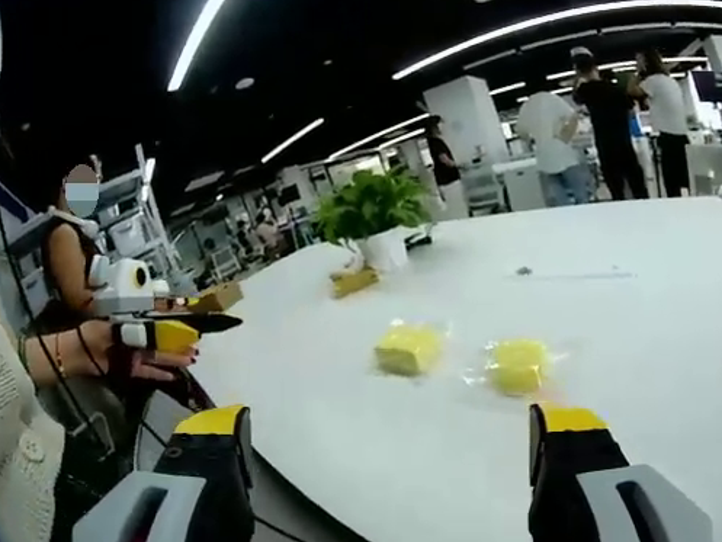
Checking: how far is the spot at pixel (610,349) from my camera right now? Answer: 303 millimeters
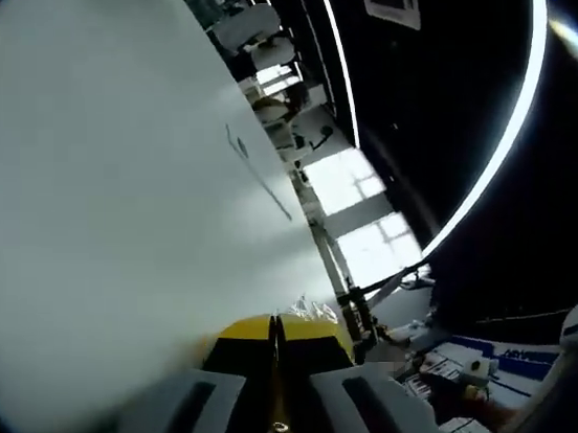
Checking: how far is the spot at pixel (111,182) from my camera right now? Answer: 74 millimeters
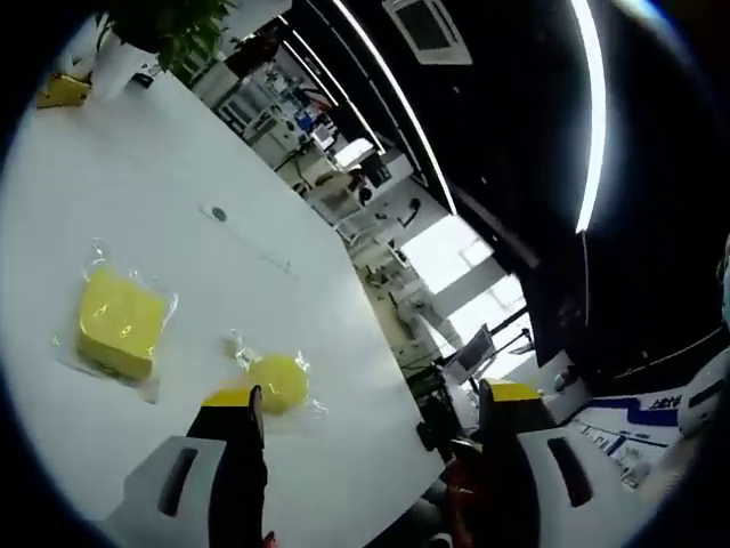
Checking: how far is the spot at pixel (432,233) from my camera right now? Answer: 5918 millimeters
